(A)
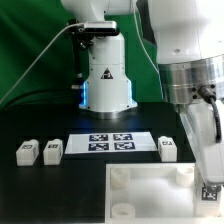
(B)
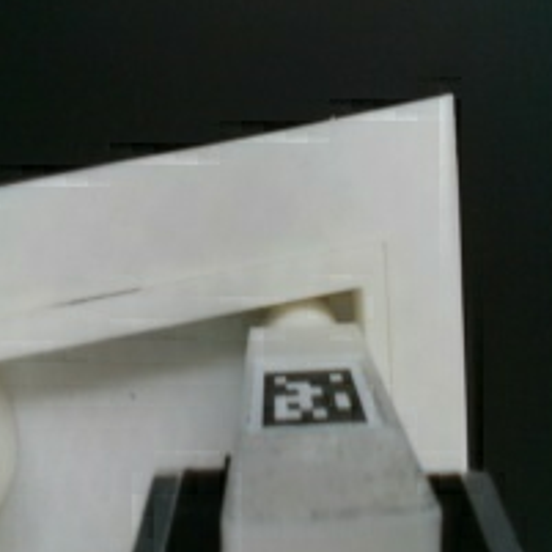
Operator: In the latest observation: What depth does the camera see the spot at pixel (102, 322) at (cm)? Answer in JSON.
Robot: {"estimate_cm": 12.5}
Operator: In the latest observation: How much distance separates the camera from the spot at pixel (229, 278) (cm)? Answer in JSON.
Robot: {"estimate_cm": 12.2}
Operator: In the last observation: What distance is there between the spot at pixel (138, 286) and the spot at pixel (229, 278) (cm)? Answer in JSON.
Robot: {"estimate_cm": 2.5}
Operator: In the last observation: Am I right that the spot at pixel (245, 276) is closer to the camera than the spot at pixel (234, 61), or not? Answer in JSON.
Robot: {"estimate": true}
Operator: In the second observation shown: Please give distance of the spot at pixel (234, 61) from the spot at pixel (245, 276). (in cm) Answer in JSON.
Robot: {"estimate_cm": 4.7}
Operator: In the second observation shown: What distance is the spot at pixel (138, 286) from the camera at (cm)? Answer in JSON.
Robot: {"estimate_cm": 12.3}
